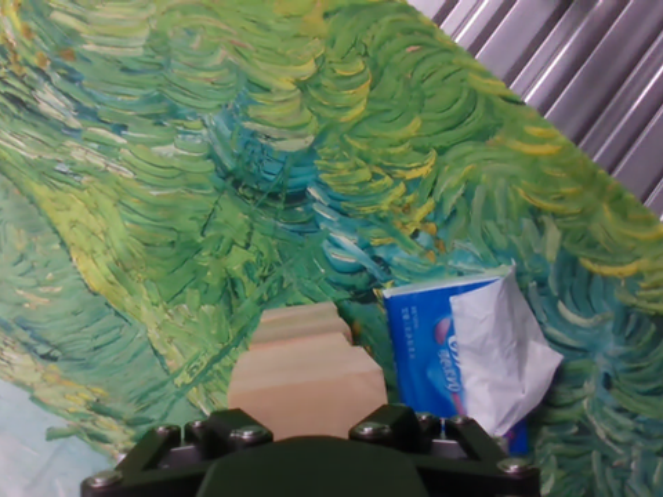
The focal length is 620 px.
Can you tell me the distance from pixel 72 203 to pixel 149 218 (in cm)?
6.5

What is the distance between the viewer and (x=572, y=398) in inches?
21.87

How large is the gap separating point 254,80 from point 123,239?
0.574 ft

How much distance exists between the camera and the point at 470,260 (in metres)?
0.546

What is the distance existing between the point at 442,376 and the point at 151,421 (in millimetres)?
248

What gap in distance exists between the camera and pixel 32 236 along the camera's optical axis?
1.705 ft

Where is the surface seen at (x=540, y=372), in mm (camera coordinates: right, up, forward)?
(174, -103, 526)

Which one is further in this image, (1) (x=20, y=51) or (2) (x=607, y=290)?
(2) (x=607, y=290)

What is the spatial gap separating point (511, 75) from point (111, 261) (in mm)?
381

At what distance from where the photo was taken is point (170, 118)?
52.7cm

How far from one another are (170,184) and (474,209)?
0.862 feet

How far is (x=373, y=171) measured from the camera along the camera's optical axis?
0.540 meters

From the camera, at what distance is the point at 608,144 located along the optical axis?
0.557m

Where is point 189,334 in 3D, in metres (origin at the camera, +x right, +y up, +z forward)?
(-0.121, -0.074, 0.531)

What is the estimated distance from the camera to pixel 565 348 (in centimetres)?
55.4

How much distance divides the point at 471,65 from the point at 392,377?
280 millimetres

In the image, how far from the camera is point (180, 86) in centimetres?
52.7

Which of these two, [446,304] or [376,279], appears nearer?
[446,304]

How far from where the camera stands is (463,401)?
50.1cm

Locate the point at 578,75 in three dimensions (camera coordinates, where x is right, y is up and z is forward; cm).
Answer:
(21.7, 15.3, 55.4)
